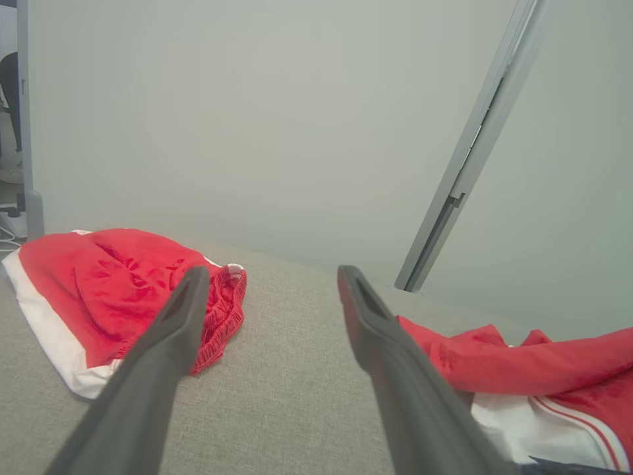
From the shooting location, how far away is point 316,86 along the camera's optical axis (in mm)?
648

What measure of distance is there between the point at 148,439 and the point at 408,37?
72.5 centimetres

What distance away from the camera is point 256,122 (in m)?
0.673

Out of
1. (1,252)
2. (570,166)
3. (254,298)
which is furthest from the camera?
(1,252)

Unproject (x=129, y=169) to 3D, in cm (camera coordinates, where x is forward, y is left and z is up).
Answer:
(70.9, 43.6, 15.8)

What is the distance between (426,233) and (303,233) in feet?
0.928

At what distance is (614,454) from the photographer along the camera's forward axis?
243mm

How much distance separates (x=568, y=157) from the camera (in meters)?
0.712

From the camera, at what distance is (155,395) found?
6.3cm

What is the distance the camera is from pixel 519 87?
66.4 cm

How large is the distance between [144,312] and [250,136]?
0.507m

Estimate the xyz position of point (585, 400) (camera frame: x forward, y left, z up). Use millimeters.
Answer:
(291, -224, -136)

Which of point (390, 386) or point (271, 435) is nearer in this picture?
point (390, 386)

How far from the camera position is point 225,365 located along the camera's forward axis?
0.269 m

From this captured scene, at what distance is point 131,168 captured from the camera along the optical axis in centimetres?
70.8

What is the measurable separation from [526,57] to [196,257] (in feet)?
2.315

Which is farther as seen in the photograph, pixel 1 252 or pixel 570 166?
pixel 1 252

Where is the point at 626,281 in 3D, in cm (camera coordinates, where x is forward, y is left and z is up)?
(81.6, -72.0, -10.2)

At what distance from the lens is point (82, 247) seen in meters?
0.316

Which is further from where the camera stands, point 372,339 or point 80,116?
point 80,116

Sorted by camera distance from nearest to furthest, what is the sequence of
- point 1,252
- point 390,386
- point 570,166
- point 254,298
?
1. point 390,386
2. point 254,298
3. point 570,166
4. point 1,252

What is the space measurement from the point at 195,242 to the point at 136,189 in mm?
376

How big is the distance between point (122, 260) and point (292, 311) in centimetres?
19.6
